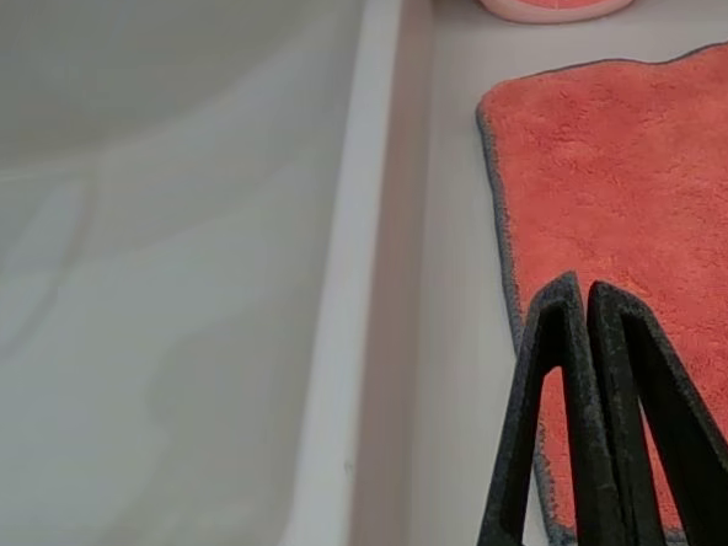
Question: between the basin located at column 51, row 262 and point column 395, row 53 which is further from camera
Answer: the basin located at column 51, row 262

Question: How far back from the lens is point column 405, row 267? Answer in mm.
Answer: roughly 279mm

Question: Estimate how far point column 411, row 28 lies from the basin located at column 51, row 262 in the physical scene. Answer in mm.
Answer: roughly 204mm

